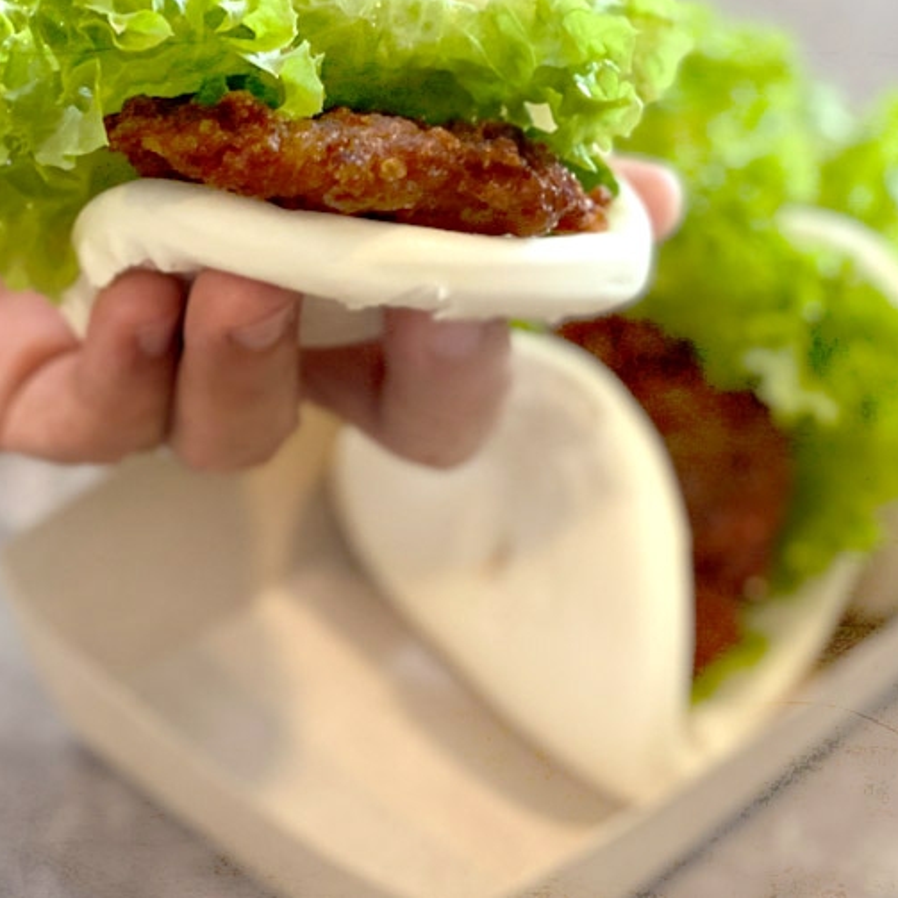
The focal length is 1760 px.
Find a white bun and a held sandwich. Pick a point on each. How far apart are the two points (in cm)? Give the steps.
White bun: pixel (356, 243), depth: about 27.1 cm
Held sandwich: pixel (307, 124), depth: about 26.6 cm
Difference across the image: about 1.9 cm
Depth difference = 27.1 - 26.6 = 0.5 cm
Straight-line distance = sqrt(difference across the image^2 + depth difference^2) = sqrt(1.9^2 + 0.5^2) = 2.0 cm
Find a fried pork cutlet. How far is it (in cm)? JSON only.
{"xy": [359, 165], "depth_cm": 26.3}
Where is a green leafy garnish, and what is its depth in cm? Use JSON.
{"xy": [274, 54], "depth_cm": 25.9}
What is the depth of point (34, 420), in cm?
35.8
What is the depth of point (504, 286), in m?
0.276
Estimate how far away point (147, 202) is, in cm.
28.0
